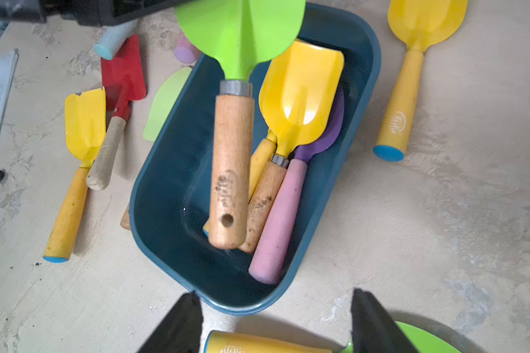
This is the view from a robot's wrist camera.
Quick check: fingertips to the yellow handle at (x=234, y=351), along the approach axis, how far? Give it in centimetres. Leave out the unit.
7.6

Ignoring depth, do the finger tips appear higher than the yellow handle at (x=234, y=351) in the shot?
yes

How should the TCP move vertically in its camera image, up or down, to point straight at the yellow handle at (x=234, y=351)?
down

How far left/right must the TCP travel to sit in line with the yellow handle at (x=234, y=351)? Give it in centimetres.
3.2 to the left

